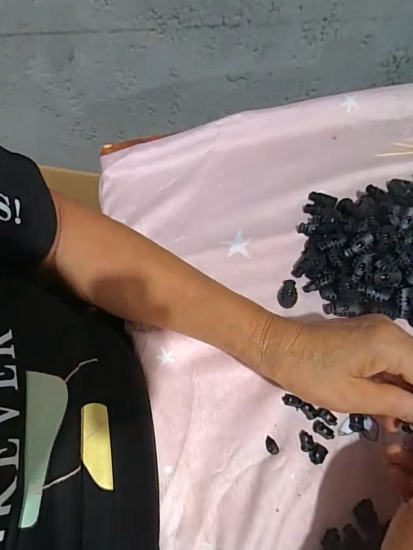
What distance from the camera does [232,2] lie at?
0.70 meters

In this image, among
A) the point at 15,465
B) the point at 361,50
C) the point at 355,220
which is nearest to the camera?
the point at 15,465

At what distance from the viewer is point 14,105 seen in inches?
29.86

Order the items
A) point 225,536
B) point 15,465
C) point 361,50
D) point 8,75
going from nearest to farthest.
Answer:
point 15,465 → point 225,536 → point 8,75 → point 361,50

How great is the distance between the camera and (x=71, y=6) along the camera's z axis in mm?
644

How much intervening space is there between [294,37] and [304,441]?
74.3cm

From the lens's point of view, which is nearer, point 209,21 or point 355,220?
point 355,220

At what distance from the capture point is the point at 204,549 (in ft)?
0.76

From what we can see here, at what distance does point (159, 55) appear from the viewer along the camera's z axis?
0.74 meters

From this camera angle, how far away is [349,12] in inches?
29.19

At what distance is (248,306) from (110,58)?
0.66m

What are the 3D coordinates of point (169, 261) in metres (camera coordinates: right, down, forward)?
(-0.035, -0.007, 0.307)

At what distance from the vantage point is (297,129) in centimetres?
48.5

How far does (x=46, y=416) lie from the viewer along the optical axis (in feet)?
0.58

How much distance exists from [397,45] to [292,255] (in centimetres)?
64.2

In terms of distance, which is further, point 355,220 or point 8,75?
point 8,75

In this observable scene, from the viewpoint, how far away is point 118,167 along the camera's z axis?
1.421ft

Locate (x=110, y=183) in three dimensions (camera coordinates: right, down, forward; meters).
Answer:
(-0.119, -0.103, 0.427)

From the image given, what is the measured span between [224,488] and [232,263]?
0.22 meters

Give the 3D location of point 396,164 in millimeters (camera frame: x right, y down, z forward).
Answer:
(218, -120, 473)

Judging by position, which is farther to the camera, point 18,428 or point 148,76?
point 148,76

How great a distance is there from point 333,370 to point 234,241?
191 millimetres

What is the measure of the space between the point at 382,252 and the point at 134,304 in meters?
0.24
